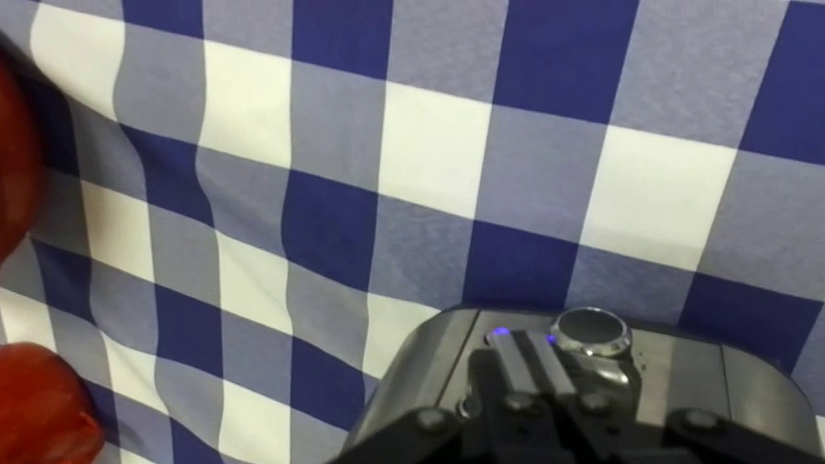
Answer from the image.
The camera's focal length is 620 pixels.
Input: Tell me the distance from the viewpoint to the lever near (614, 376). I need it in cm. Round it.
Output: 19
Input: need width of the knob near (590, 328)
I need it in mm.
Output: 25
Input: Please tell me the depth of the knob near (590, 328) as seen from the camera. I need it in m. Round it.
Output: 0.20
